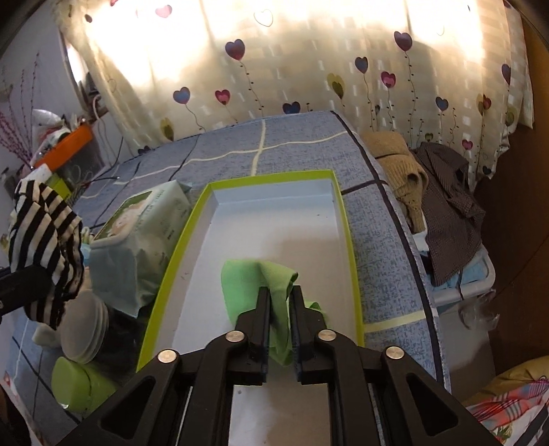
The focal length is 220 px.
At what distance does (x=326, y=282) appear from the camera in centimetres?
17.5

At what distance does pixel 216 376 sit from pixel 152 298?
149mm

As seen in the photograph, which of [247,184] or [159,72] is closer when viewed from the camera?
[247,184]

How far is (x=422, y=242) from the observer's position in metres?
0.440

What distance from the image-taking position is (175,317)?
0.554ft

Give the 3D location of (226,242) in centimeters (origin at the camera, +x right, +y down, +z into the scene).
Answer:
(-5.2, 2.0, 23.0)

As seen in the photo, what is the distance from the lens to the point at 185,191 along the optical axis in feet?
0.873

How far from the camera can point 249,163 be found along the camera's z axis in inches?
13.34

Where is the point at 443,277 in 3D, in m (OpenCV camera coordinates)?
(0.423, 0.128, 0.416)

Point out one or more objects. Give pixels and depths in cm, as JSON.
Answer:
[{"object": "limp green cloth", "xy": [257, 283], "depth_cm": 11.8}]

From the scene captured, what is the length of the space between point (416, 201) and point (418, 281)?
28.5 centimetres

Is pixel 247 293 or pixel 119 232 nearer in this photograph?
pixel 247 293

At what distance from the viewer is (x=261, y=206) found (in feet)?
0.853

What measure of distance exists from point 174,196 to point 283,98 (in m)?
0.426

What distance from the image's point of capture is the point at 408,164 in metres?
0.361

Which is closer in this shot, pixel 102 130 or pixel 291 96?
pixel 291 96

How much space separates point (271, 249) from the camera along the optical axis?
0.213m

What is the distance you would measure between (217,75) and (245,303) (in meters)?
0.590
